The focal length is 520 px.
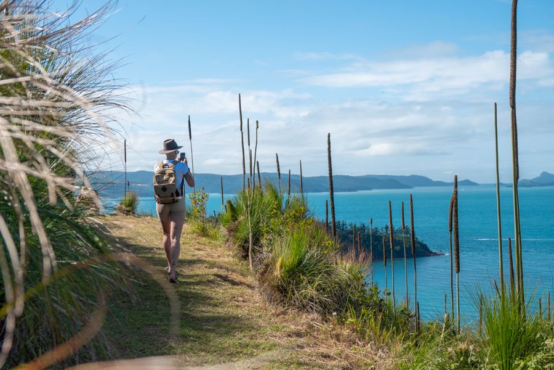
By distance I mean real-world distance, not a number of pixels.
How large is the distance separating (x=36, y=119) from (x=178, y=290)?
12.1 feet

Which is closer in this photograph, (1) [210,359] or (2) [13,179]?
(2) [13,179]

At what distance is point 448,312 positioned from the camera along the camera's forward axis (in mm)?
7000

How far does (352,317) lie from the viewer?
5652 millimetres

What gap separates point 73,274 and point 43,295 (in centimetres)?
19

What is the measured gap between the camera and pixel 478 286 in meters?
4.63

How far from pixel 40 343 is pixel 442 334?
3.51 m

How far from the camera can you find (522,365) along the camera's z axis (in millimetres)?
4129

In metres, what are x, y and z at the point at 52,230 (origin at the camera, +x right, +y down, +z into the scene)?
(-1.30, 0.26, 3.01)

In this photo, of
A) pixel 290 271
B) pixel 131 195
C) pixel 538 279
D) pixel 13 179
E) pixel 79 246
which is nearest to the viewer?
pixel 13 179

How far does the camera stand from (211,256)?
8.79m

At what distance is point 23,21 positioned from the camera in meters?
2.81

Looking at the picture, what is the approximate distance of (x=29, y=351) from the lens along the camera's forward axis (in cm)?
303

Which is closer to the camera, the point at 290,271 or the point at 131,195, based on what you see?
the point at 290,271

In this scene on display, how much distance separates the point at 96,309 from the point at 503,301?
314 cm

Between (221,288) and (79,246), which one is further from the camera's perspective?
(221,288)

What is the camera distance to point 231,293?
21.2ft

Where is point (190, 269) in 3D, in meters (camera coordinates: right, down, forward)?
(-1.22, 1.20, 7.40)

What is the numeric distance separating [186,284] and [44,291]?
3806 mm

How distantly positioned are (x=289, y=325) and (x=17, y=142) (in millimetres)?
3571

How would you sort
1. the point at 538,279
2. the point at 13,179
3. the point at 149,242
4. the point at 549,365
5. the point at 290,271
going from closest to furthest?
the point at 13,179 → the point at 549,365 → the point at 538,279 → the point at 290,271 → the point at 149,242

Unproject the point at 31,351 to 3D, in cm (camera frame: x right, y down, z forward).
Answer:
(-142, 96, 302)

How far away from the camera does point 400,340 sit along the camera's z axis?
18.2 ft
